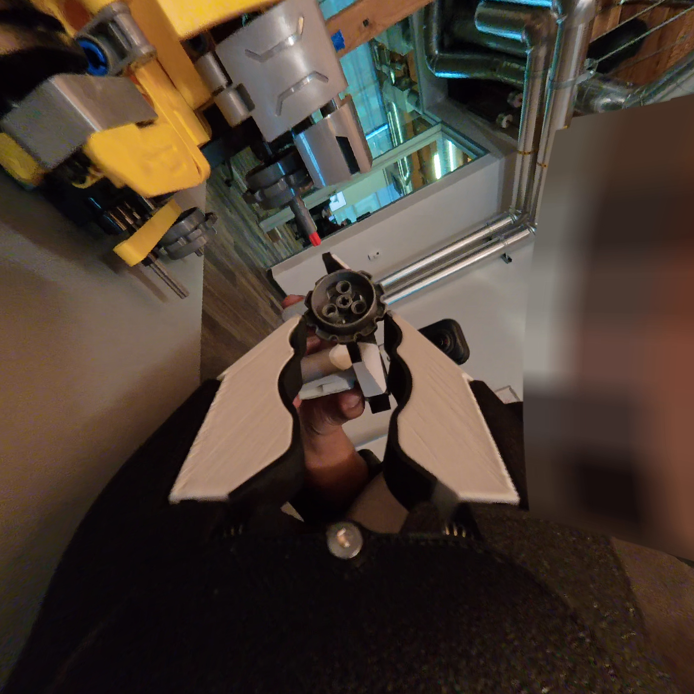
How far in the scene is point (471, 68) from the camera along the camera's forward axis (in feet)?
8.863

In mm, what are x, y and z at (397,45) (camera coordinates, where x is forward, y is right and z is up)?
(3953, 669, 3902)

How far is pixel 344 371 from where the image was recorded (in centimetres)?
20.8

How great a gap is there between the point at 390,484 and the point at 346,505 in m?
0.295

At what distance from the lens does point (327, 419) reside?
26.5 cm

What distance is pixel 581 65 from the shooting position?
5.799 feet

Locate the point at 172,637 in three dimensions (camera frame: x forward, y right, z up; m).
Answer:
(0.042, -0.024, -0.040)

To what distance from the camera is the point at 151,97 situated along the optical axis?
7.5 cm

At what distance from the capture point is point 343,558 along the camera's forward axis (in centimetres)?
5.1

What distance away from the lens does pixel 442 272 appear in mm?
2961

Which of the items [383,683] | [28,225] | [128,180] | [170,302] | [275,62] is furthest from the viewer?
[170,302]

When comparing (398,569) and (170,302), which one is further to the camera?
(170,302)

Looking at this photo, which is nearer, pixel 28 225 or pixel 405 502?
pixel 405 502

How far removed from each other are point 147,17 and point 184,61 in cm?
1.6

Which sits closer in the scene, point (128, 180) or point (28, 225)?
point (128, 180)

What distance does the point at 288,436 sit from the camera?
75 mm

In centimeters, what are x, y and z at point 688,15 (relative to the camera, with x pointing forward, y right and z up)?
(186.4, 212.2, 205.0)

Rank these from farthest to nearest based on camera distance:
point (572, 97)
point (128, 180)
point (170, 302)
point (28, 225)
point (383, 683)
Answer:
point (572, 97) → point (170, 302) → point (28, 225) → point (128, 180) → point (383, 683)

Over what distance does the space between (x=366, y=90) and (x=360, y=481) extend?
20.228ft

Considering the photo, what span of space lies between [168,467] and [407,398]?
6.2 centimetres

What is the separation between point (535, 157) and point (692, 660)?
307.8 cm

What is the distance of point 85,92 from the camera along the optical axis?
56 millimetres

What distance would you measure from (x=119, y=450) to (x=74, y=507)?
2.2 centimetres
